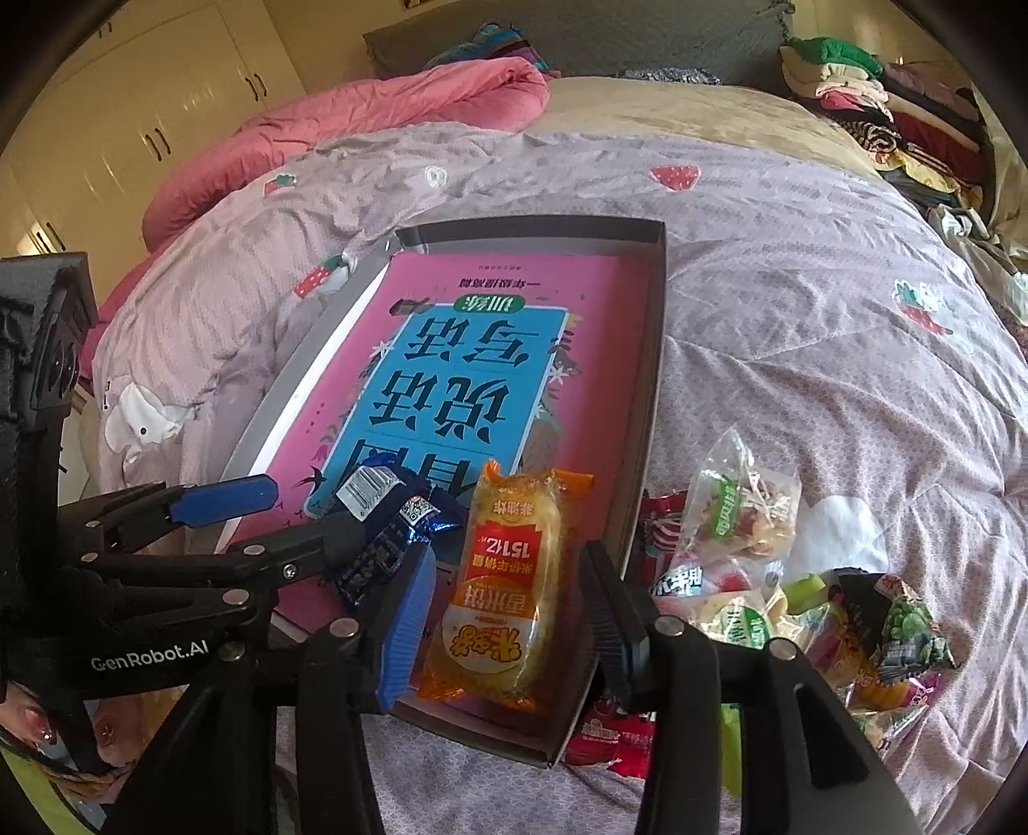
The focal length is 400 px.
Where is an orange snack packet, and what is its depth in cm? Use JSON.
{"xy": [490, 641], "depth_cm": 12.5}
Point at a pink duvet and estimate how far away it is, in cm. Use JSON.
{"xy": [233, 164], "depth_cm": 46.2}
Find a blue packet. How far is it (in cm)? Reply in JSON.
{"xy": [401, 509], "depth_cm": 16.3}
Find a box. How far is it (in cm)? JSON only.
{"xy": [308, 430], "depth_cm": 23.4}
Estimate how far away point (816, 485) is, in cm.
13.9
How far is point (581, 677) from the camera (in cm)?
11.2
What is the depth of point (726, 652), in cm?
6.8
